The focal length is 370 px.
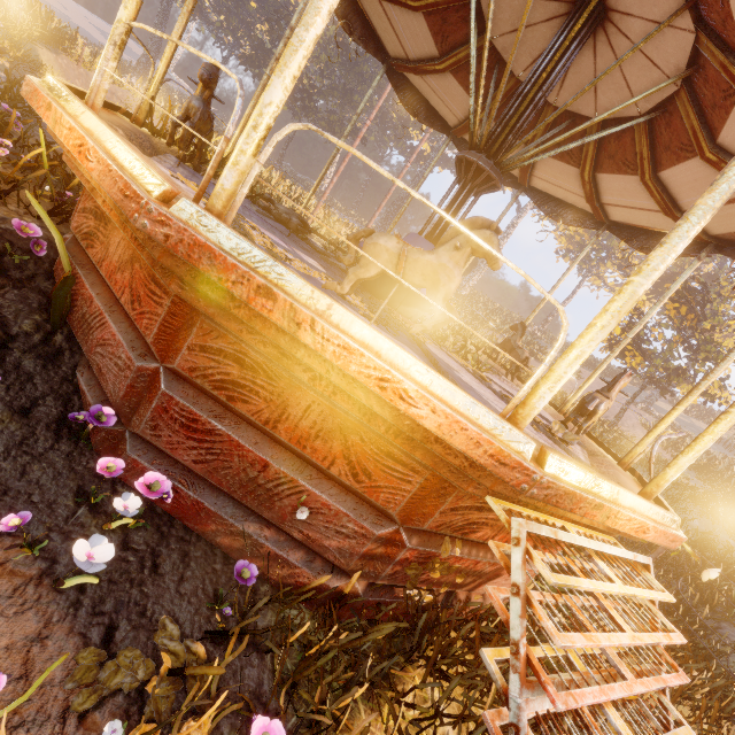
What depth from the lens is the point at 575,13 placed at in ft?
14.3

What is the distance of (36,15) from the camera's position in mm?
13578

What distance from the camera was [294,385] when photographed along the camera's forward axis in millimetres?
2154

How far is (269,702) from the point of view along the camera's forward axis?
183 cm

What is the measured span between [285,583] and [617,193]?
7.19 metres

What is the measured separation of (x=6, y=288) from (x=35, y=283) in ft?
0.67

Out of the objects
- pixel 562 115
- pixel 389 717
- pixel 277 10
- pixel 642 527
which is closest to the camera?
pixel 389 717

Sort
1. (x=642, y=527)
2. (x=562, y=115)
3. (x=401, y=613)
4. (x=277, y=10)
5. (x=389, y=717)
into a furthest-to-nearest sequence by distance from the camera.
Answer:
(x=277, y=10) > (x=562, y=115) > (x=401, y=613) > (x=642, y=527) > (x=389, y=717)

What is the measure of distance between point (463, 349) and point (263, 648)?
4491mm

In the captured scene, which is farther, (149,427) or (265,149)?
(149,427)

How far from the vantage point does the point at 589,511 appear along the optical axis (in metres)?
1.98

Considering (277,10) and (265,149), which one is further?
(277,10)

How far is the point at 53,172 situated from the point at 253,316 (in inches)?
175

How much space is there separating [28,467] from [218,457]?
106cm

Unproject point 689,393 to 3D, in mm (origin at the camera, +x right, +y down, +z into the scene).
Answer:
(3749, 301, 4277)

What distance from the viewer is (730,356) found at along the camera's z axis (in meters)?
4.12

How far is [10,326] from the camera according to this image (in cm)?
257

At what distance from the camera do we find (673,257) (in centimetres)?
167

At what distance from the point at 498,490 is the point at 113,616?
2.02 meters

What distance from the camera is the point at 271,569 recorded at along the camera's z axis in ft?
8.11

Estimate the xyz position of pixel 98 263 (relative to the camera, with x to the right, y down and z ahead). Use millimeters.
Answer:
(-1962, -757, 2678)

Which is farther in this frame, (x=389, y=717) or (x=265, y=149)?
(x=389, y=717)

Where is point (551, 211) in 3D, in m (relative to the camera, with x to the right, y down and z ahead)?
(3.97, -3.35, 7.91)
